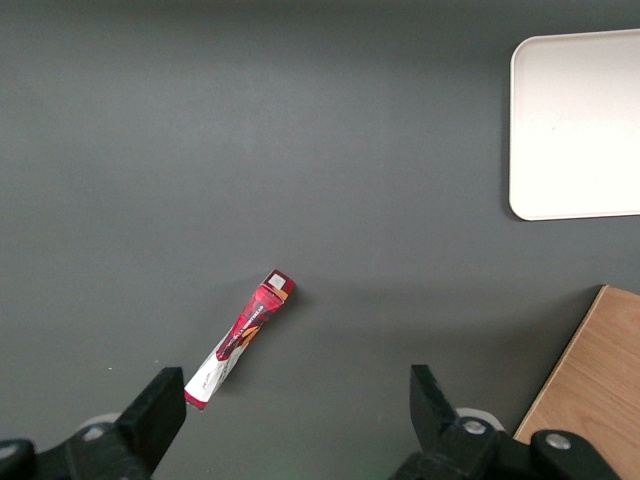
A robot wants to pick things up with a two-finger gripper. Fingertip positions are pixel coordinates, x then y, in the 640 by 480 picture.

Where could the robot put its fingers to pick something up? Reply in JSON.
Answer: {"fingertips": [[218, 332], [242, 349]]}

